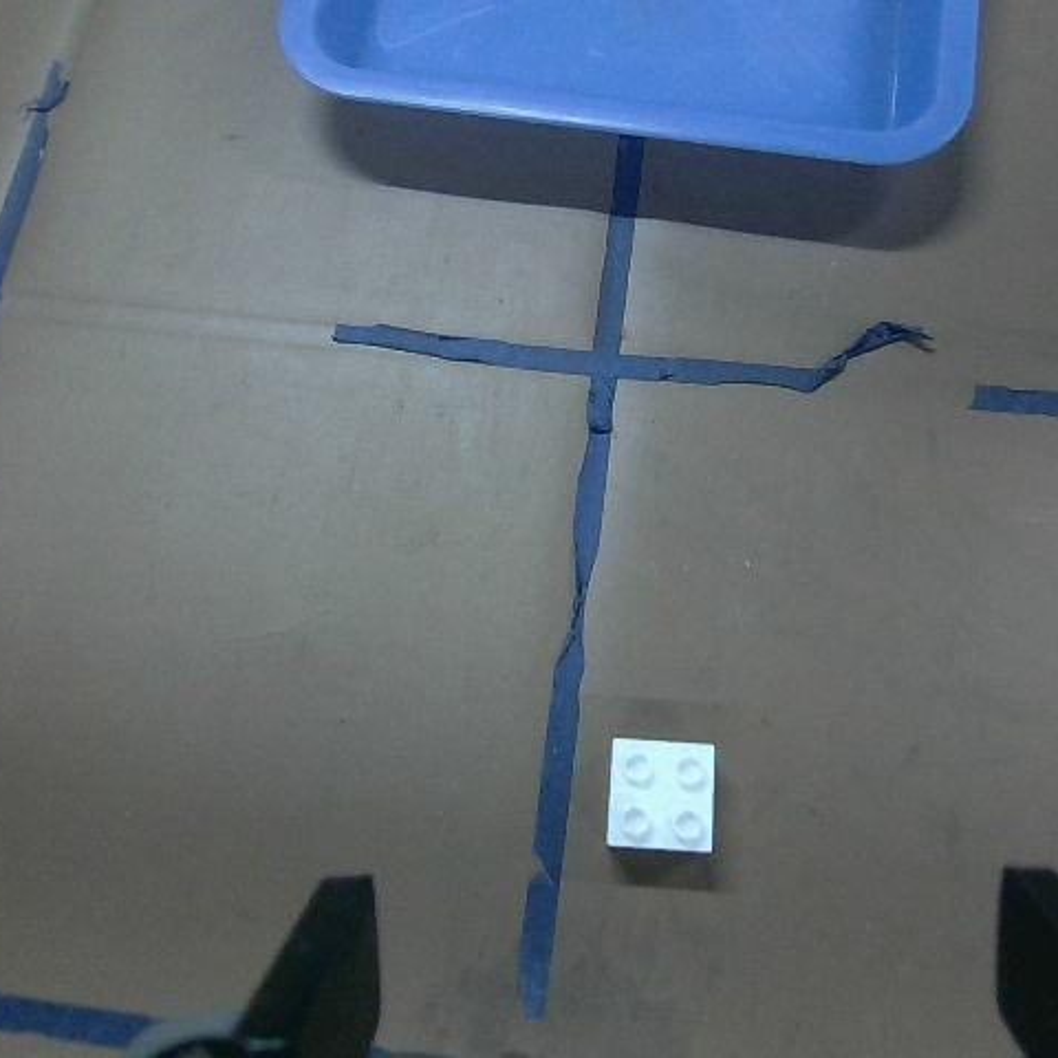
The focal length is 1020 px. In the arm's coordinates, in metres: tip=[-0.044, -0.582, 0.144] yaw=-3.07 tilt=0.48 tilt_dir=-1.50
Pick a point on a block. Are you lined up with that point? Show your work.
Block: pixel (662, 781)
Spot straight below the gripper: (649, 922)
Error right in the image ≈ 0.004 m
Error up in the image ≈ 0.040 m
Image right, in the arm's axes = (cos(yaw), sin(yaw)) = (cos(-3.07), sin(-3.07)) = (-0.997, -0.072)
Image up, in the arm's axes = (-sin(yaw), cos(yaw)) = (0.072, -0.997)
Move = error right × image right + error up × image up = 0.004 × (-0.997, -0.072) + 0.040 × (0.072, -0.997) = (-0.001, -0.040) m
Target = tip + move = (-0.044, -0.582) + (-0.001, -0.040) = (-0.045, -0.622) m
Distance to move = √((-0.001)² + (-0.040)²) = 0.040 m
Lined up (within 0.02 m)? 0.040 ≥ 0.02, so no
